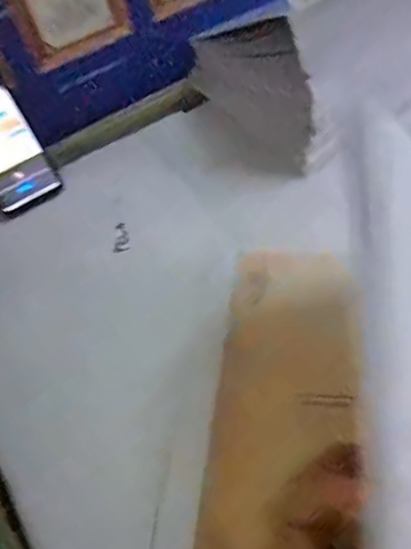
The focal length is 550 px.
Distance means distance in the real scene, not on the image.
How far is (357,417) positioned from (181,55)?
502 millimetres

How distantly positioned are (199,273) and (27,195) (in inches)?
9.01

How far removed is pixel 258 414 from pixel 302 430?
0.038 m

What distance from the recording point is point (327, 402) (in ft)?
1.489

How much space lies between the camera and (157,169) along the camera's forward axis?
0.660 metres

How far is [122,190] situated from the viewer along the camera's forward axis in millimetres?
648

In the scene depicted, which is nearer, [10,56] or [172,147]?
[10,56]

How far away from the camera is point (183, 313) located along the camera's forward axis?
539mm

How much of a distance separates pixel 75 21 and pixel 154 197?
21.1cm

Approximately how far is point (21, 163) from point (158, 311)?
0.776 ft

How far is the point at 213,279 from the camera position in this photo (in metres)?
0.547

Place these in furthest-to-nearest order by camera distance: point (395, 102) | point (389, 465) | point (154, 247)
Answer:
point (395, 102), point (154, 247), point (389, 465)

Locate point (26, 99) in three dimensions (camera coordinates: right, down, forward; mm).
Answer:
(-197, -195, 643)

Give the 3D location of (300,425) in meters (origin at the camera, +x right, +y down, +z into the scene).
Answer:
(0.079, 0.124, 0.447)

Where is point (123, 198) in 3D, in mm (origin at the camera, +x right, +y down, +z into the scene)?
(-91, -85, 642)

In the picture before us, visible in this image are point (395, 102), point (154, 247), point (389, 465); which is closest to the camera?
point (389, 465)

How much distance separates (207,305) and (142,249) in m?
0.112

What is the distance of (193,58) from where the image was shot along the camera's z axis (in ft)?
2.371

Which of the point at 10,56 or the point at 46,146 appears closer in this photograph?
the point at 10,56

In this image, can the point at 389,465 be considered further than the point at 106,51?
No

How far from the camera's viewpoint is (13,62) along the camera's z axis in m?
0.619

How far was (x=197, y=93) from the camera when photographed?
716 mm

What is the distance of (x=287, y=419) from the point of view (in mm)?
449
